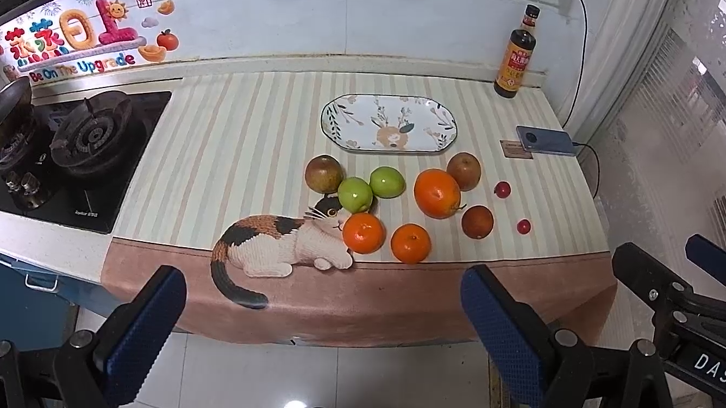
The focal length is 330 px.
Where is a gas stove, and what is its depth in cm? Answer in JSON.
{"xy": [65, 154], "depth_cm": 61.9}
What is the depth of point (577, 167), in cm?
60.0
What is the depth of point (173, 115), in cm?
72.1
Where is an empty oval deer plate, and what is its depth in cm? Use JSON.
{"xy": [388, 124], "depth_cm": 67.4}
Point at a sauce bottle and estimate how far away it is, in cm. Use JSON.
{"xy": [516, 56], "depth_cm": 63.8}
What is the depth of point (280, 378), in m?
1.028
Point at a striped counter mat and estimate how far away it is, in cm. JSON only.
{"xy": [239, 137], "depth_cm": 67.2}
